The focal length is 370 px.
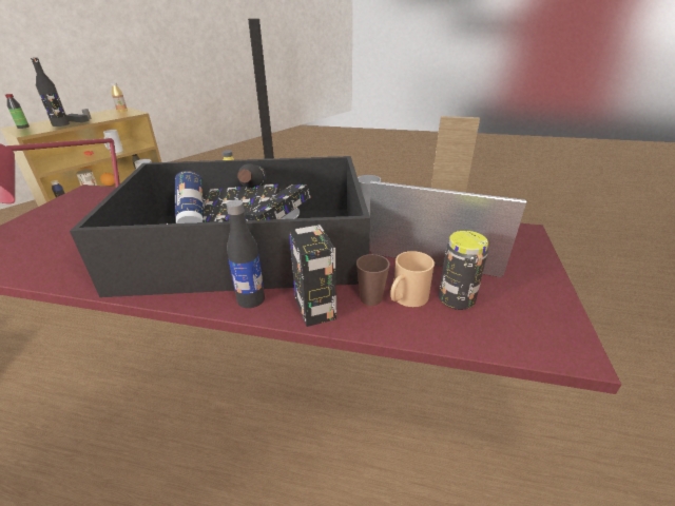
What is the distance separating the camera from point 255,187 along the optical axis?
96.5 centimetres

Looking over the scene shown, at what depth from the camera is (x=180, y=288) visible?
836 mm

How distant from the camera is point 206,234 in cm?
76.8

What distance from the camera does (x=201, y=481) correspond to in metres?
1.326

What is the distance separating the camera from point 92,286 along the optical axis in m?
0.869

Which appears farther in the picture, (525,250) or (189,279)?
(525,250)

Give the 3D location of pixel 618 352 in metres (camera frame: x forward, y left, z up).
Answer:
(1.803, -1.352, -0.479)

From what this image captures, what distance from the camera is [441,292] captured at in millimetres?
795

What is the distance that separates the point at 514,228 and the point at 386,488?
40.43 inches

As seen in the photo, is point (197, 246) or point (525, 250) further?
point (525, 250)

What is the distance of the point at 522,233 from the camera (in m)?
1.054

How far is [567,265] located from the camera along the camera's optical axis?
2.425 m

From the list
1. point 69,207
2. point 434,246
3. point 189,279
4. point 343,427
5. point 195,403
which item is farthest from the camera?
point 195,403

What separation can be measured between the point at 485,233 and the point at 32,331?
7.487ft

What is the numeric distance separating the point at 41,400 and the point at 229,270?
143.4 centimetres

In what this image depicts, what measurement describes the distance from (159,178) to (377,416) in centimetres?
119.9

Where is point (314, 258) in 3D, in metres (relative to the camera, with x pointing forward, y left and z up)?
(0.669, 0.040, -0.010)
